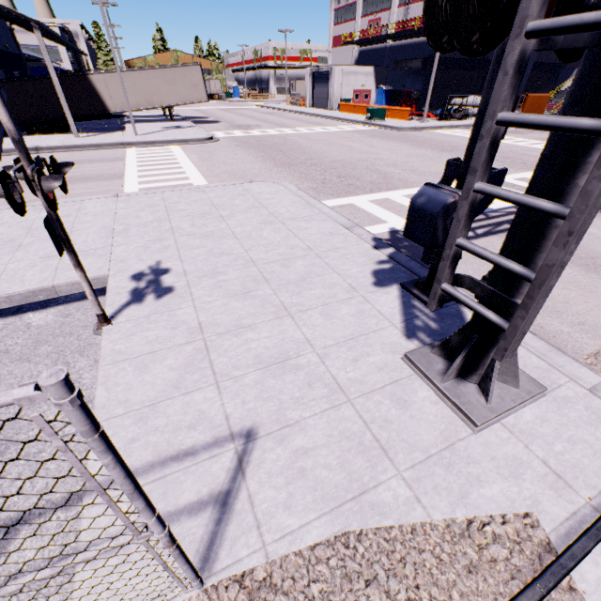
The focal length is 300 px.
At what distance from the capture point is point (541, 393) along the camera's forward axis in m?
3.28

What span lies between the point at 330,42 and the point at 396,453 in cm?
6512

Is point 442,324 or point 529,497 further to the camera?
point 442,324

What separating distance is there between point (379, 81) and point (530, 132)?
80.3ft

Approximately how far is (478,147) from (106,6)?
1875 inches

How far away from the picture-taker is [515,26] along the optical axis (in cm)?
188

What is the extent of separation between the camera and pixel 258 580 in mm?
2049

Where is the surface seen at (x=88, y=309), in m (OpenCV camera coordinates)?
(-3.73, 0.16, 5.30)

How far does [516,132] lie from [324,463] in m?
31.8

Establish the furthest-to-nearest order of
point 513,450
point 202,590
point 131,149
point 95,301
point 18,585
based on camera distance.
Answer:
point 131,149 → point 95,301 → point 513,450 → point 202,590 → point 18,585

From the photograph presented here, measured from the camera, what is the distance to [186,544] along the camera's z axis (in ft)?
7.29

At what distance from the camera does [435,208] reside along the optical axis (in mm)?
3732

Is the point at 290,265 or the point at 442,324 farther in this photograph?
the point at 290,265

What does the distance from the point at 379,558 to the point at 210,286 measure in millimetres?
4131

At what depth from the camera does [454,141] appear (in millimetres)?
20547

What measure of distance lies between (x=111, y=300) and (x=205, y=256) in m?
1.86

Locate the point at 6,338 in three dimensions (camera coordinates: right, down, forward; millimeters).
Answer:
(-4569, 590, 4664)

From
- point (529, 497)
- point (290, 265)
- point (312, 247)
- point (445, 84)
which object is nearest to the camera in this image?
point (529, 497)

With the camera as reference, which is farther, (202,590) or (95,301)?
(95,301)

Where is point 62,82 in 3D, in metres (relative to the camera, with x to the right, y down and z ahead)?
(-18.08, -16.59, 22.83)

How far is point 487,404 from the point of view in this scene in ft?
10.1

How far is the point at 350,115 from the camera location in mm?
35312

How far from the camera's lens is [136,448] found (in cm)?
280
